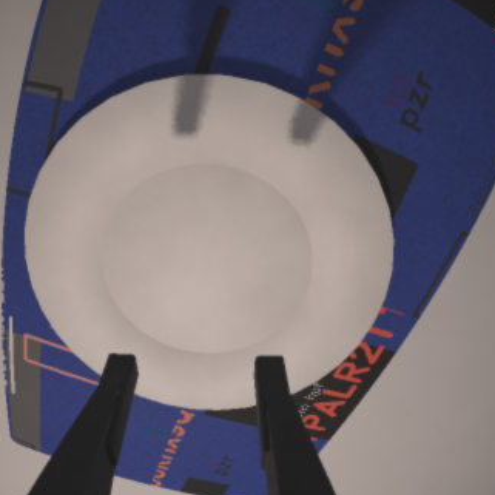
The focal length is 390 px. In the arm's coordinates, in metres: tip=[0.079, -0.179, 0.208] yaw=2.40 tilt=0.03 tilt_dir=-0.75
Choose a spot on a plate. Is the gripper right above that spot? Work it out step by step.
Plate: at (208, 238)
Spot straight below the gripper: (211, 243)
Error right in the picture ≈ -0.002 m
Error up in the picture ≈ 0.004 m
Picture right, in the arm's axes = (cos(yaw), sin(yaw)) = (cos(2.40), sin(2.40)) = (-0.737, 0.675)
Picture up, in the arm's axes = (-sin(yaw), cos(yaw)) = (-0.675, -0.737)
Move = error right · picture right + error up · picture up = -0.002 · (-0.737, 0.675) + 0.004 · (-0.675, -0.737) = (-0.001, -0.004) m
Goal = tip + move = (0.079, -0.179) + (-0.001, -0.004) = (0.078, -0.183) m
Length of the move = √((-0.001)² + (-0.004)²) = 0.004 m
Lined up (within 0.02 m)? 0.004 < 0.02, so yes
